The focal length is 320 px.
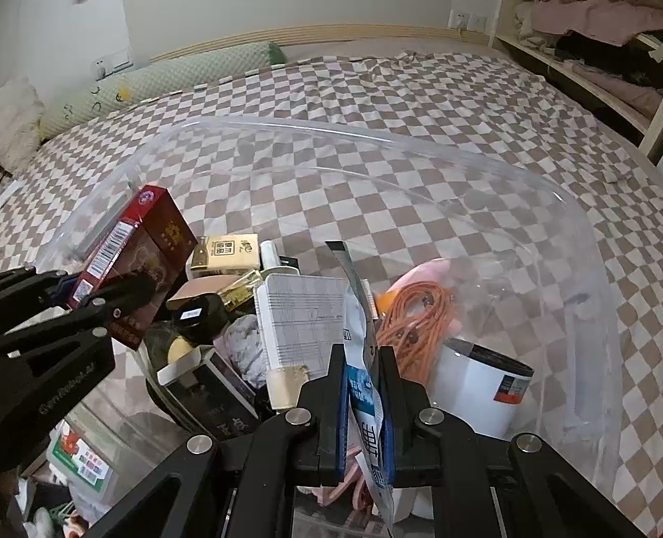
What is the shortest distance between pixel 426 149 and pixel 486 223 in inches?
10.31

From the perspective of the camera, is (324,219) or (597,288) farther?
(324,219)

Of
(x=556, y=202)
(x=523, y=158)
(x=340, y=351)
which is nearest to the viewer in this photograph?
(x=340, y=351)

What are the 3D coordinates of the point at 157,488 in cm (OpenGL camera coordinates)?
(-4.0, -4.8, -5.0)

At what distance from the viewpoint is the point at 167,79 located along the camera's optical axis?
774 mm

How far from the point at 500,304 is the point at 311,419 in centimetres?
33.9

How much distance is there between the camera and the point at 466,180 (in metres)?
0.218

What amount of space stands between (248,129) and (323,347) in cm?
19.6

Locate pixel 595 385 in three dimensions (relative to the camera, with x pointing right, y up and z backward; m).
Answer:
(0.134, -0.060, -0.113)

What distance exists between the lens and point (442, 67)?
0.797 m

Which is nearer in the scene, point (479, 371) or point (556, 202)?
point (479, 371)

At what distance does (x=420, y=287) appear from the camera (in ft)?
0.750

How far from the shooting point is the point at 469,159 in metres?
0.210

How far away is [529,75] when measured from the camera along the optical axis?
78.4 cm

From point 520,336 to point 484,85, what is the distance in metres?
0.769

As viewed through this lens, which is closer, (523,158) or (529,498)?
(529,498)

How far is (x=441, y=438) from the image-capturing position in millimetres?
66

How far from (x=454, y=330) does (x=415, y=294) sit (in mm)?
42

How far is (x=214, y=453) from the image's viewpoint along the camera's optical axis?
6.3 cm

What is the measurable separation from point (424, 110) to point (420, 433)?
28.29 inches

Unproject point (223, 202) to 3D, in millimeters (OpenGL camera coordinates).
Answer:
(-174, 105, -481)

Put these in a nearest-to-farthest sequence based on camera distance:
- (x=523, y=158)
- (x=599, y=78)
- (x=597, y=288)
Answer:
(x=597, y=288), (x=523, y=158), (x=599, y=78)

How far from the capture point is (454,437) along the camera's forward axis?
6.6 cm
